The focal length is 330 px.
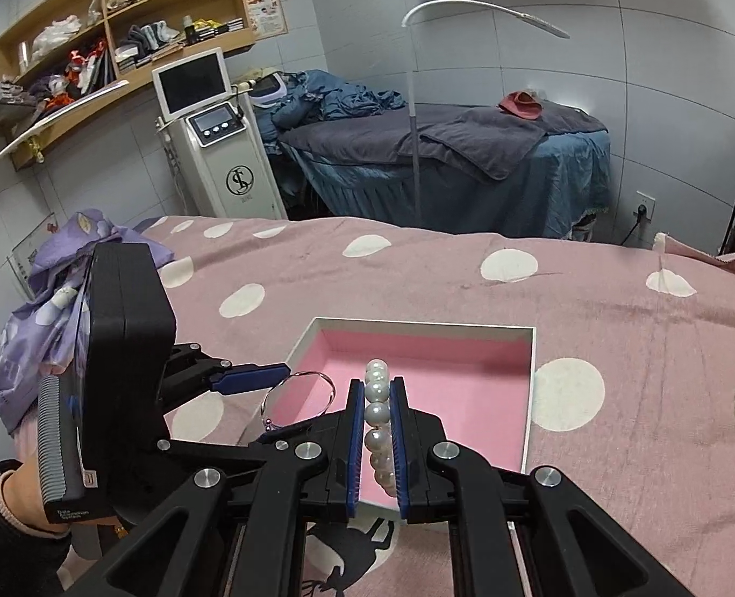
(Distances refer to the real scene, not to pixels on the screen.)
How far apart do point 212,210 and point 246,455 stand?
140.1 centimetres

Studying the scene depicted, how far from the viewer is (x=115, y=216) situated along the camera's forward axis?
140.5 cm

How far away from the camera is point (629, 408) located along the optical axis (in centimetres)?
18.0

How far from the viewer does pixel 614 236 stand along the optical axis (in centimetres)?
105.0

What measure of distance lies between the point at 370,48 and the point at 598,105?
1532 millimetres

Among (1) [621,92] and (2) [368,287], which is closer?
(2) [368,287]

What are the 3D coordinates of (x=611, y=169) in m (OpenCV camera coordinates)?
(0.917, -0.496, 0.928)

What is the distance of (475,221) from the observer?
0.819 m

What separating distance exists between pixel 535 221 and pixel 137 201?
1.897 metres

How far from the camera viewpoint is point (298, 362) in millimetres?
283

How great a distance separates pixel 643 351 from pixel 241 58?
9.112 ft

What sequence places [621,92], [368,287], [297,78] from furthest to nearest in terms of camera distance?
[297,78] → [621,92] → [368,287]

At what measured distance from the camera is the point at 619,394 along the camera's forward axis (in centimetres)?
19.2

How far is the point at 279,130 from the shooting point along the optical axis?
1700 millimetres

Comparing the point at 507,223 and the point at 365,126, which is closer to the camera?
the point at 507,223

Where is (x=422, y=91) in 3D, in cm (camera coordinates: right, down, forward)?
(29.9, -117.4, 158.1)

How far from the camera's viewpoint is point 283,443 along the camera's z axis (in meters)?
0.158

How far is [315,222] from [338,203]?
0.941 m

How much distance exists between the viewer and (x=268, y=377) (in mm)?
207

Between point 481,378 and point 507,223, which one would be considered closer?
point 481,378

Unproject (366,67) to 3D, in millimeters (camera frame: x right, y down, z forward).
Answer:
(-21, -1576, 1857)

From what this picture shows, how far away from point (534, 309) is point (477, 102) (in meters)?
1.452

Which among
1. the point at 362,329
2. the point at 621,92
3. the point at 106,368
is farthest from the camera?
the point at 621,92
